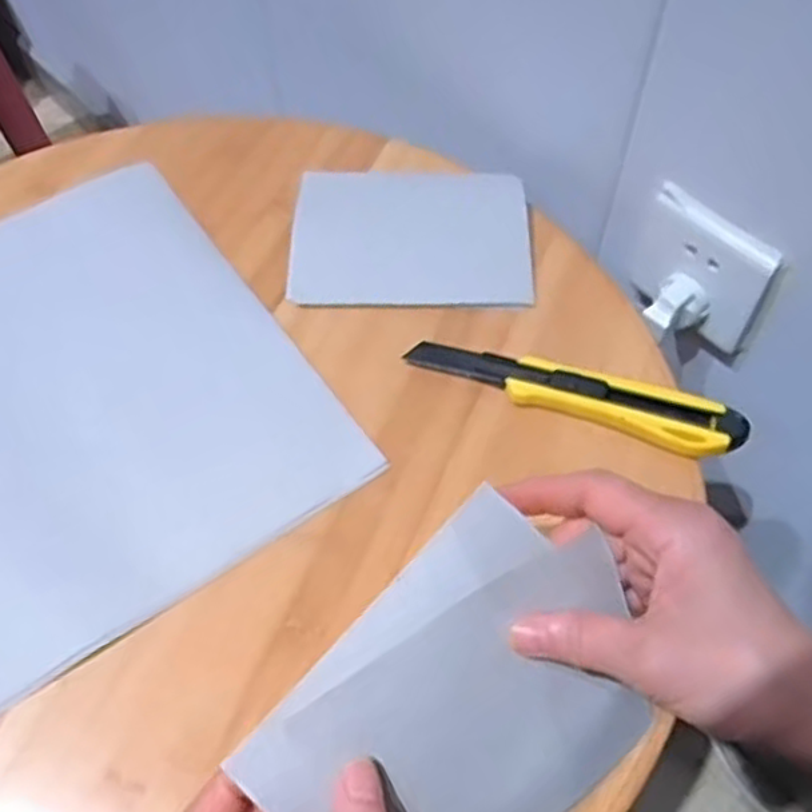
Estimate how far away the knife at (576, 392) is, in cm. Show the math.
Edges: (416, 346), (745, 442)
True size across the line of sight ≈ 19.9 cm
Size in pixels = √((745 − 416)² + (442 − 346)²) = 343 px
Focal length ≈ 840 px
Depth = focal length × true size ÷ size in pixels = 840 × 19.9 ÷ 343 = 48.7 cm
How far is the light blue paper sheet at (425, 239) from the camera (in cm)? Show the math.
Edges: (289, 242), (530, 242)
True size across the line of sight ≈ 16.3 cm
Size in pixels = 530 − 289 = 241 px
Depth = focal length × true size ÷ size in pixels = 840 × 16.3 ÷ 241 = 56.8 cm
